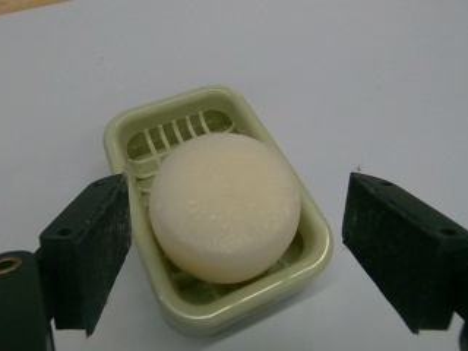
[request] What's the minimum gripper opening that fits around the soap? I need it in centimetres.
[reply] 6.7 centimeters
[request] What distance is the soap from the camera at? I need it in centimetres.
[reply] 13.0 centimeters
